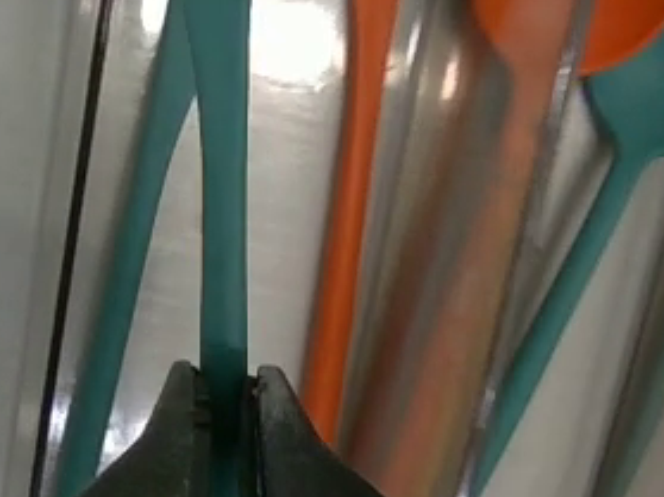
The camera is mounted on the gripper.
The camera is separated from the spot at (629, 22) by 201 mm.
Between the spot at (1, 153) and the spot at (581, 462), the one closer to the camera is the spot at (1, 153).
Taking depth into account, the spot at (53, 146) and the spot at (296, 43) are 56 mm apart.
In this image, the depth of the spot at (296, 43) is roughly 201 mm.
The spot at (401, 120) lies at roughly 213 mm from the camera.
